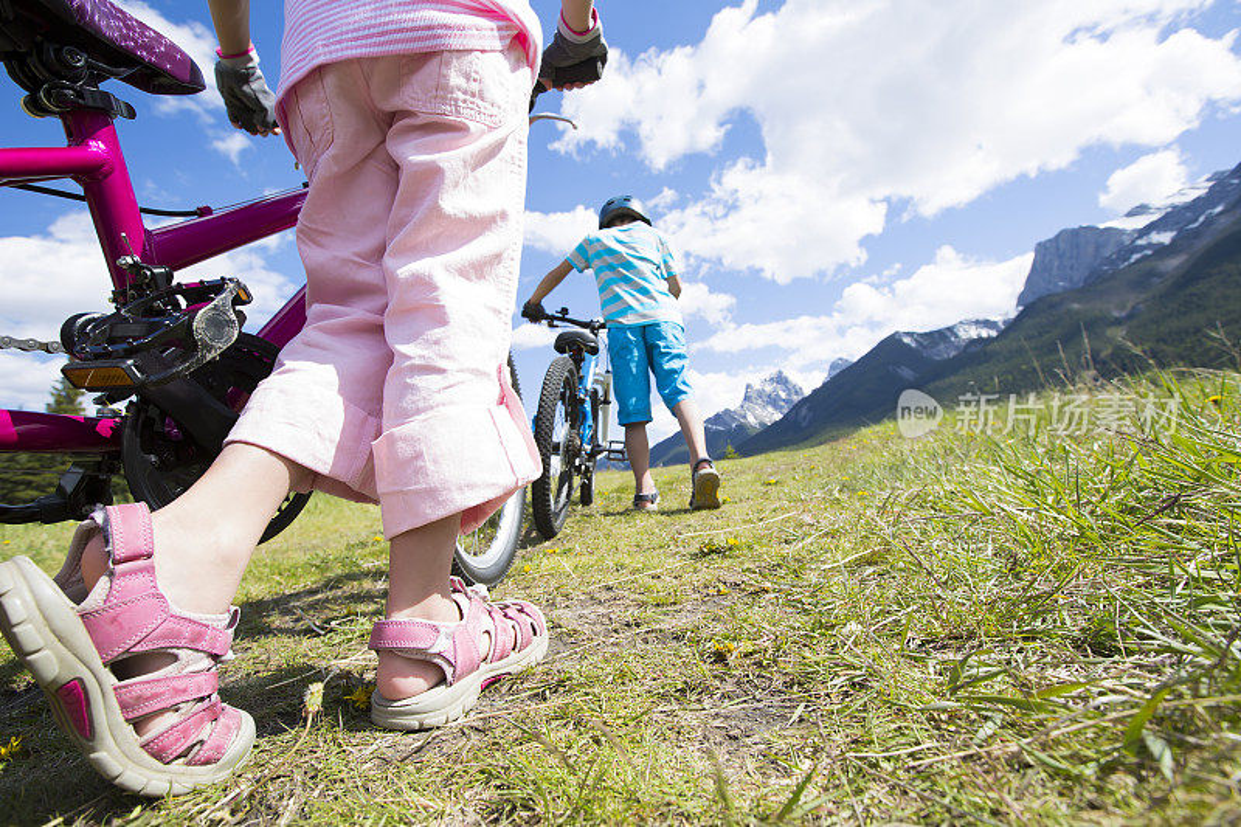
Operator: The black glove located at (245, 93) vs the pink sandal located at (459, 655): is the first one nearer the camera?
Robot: nope
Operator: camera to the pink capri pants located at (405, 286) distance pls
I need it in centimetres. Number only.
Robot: 64
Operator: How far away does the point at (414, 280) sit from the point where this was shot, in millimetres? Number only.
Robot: 640
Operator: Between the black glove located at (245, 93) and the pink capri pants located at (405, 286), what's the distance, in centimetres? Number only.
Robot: 54
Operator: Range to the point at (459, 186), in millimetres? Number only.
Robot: 663
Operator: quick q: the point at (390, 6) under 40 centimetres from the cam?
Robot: nope
